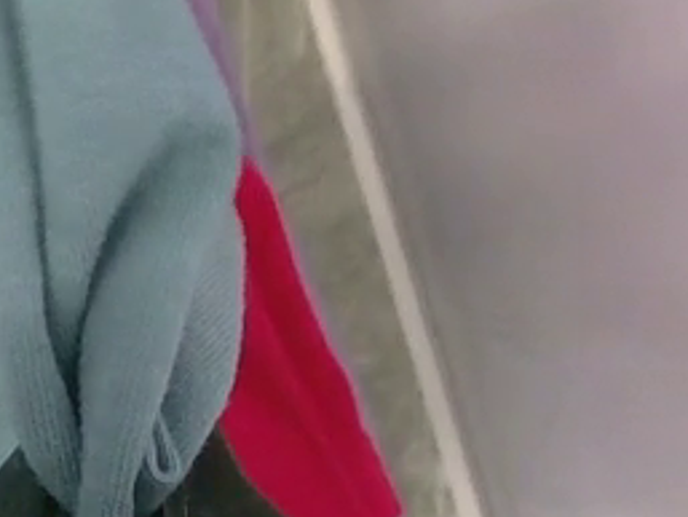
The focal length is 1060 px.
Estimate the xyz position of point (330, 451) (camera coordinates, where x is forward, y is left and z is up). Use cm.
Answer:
(25.2, 0.4, -4.6)

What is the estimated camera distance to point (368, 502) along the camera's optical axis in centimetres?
26.1

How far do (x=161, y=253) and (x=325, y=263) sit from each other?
0.192m

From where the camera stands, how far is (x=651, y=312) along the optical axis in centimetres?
27.2

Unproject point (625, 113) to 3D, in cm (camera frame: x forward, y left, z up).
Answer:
(26.1, -6.5, 3.4)

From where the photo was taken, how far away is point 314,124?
31.1cm

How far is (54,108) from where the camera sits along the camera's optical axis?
11.2 cm

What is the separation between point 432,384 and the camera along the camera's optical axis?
0.323m

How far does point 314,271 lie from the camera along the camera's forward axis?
29.9 cm

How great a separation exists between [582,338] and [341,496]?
0.286ft

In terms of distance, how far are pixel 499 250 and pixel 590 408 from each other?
0.169 feet

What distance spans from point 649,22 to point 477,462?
6.20 inches

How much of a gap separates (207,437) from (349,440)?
150mm

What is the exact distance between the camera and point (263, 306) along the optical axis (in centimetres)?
24.5

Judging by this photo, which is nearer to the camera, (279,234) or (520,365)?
(279,234)

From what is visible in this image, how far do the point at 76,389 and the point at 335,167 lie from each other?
0.212 metres

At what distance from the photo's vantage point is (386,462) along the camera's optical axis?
0.302 metres

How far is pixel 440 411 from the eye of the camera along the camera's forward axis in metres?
0.323

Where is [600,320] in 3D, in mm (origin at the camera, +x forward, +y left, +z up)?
(288, -66, -16)
